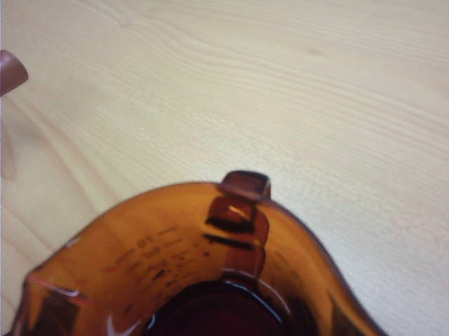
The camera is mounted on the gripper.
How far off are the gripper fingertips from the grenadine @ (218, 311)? 1.4 cm
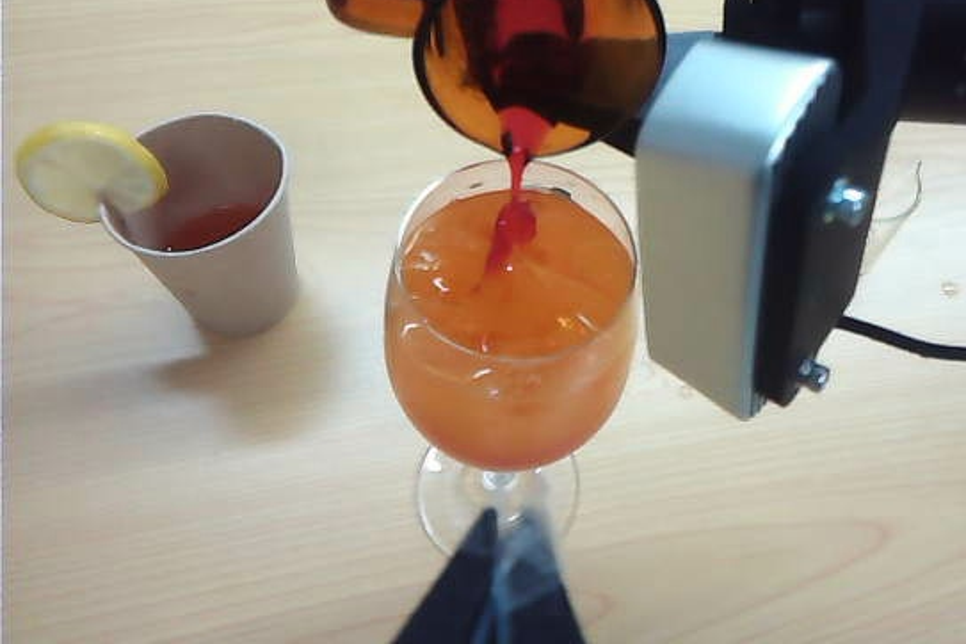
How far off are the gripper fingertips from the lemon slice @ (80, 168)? 30.6 cm
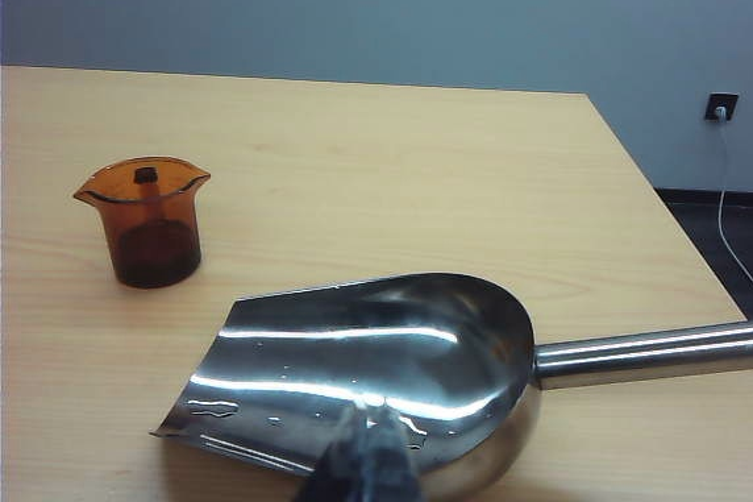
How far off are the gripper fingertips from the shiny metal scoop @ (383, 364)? 20.5 cm
